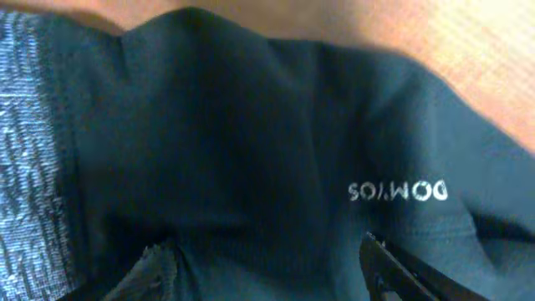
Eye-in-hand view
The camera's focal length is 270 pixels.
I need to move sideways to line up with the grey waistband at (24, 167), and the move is 76 mm left.
